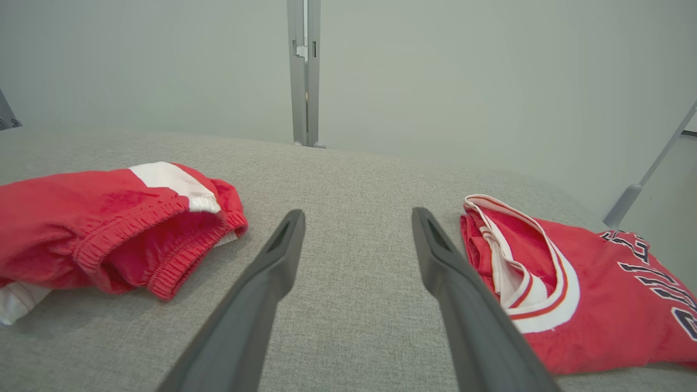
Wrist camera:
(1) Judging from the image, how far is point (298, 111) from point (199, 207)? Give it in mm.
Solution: Looks like 605 mm.
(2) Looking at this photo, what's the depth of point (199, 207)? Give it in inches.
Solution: Approximately 7.8 in.
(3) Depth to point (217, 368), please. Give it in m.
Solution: Around 0.053 m.
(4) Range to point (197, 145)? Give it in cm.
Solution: Point (197, 145) sits about 42.1 cm away.
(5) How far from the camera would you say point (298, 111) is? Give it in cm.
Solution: Estimated at 75.0 cm.
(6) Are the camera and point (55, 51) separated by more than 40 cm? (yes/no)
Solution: Yes.
